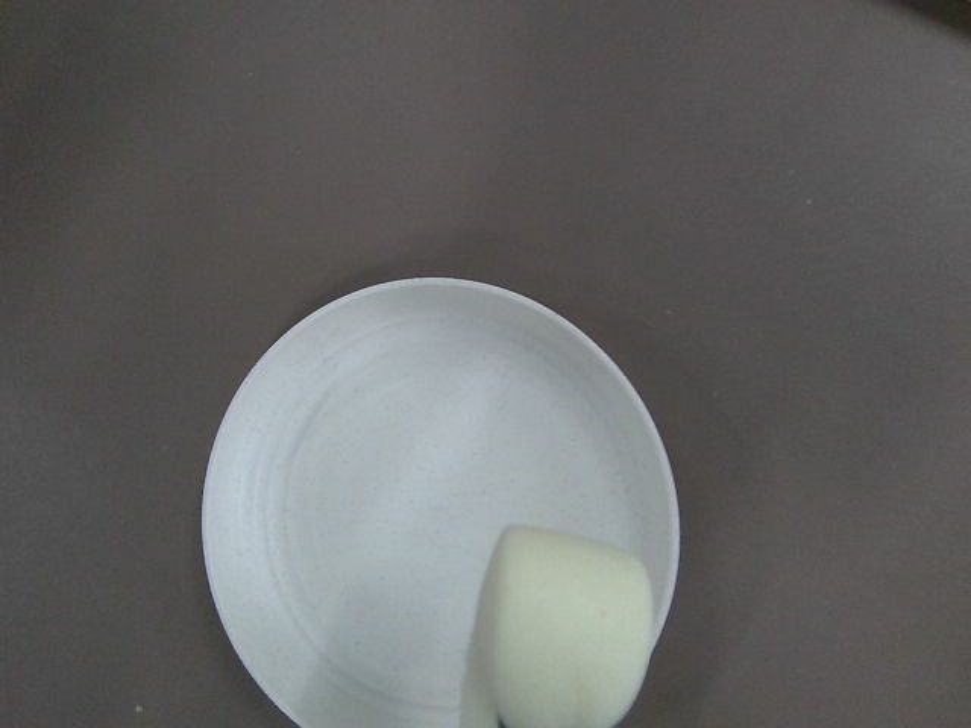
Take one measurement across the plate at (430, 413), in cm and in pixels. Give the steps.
True size: about 19.6 cm
Opposite edges: (214, 599), (639, 399)
Size in the image = sqrt((639 - 214)^2 + (599 - 399)^2) = 470 px
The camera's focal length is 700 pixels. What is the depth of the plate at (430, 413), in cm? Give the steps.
Depth = focal length * true size / size in the image = 700 * 19.6 / 470 = 29.2 cm
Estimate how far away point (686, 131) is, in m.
0.303
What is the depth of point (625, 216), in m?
0.305
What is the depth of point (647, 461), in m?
0.272
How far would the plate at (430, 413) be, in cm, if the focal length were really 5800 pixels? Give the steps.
Depth = focal length * true size / size in the image = 5800 * 19.6 / 470 = 241.9 cm
